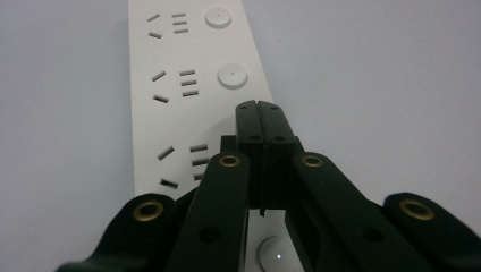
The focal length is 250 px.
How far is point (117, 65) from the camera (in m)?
0.16
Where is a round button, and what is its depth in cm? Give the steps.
Position in the image: (233, 75)
Opposite edges: (218, 76), (246, 76)
Size in pixels = 246 - 218 = 28 px
Real size ≈ 1.4 cm
Depth = focal length · real size / size in pixels = 250 · 1.4 / 28 = 12.5 cm
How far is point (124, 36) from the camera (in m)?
0.17
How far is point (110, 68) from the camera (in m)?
0.16
